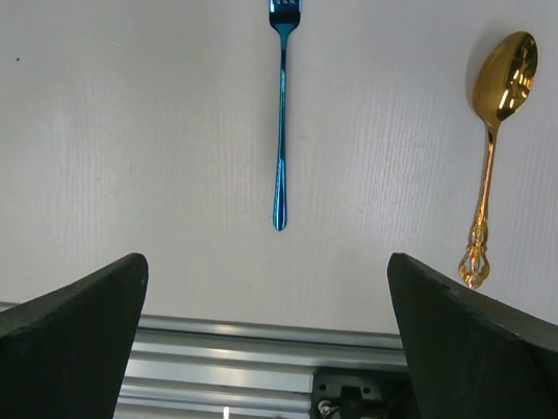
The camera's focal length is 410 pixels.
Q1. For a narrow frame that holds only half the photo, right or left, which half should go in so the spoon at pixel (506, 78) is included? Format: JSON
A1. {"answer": "right"}

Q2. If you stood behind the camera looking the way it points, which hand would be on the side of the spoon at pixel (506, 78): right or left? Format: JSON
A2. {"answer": "right"}

